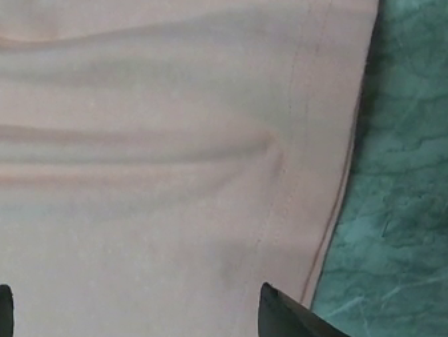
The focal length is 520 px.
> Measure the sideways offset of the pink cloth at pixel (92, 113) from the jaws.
About 0.022 m to the left, I think.
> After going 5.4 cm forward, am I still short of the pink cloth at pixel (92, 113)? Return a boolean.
true
